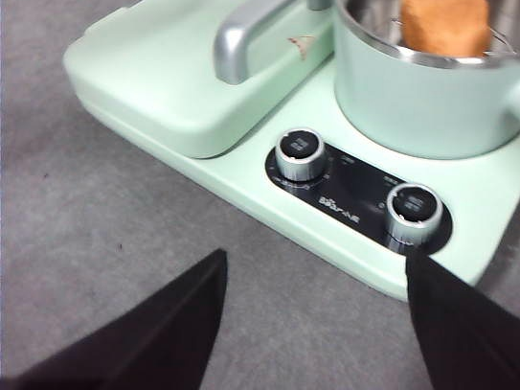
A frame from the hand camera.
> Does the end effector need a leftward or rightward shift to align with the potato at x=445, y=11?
Right.
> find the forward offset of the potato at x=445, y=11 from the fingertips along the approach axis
188 mm.
